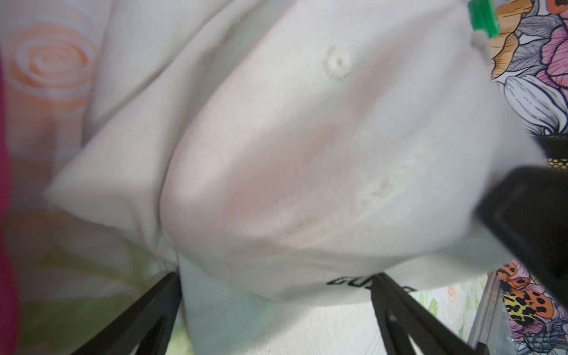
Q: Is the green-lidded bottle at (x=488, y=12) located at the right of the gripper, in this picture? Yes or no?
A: yes
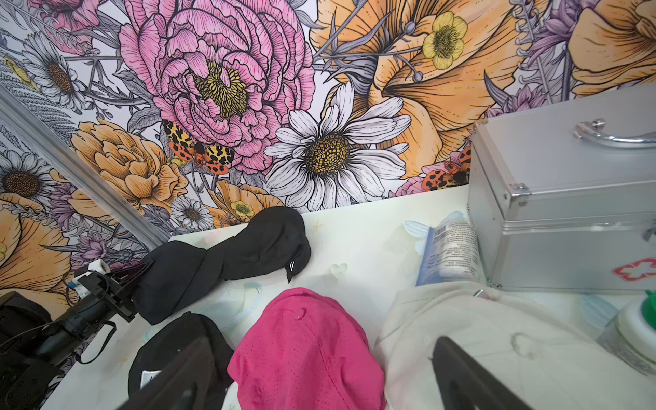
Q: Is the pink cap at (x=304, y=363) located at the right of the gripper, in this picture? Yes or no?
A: no
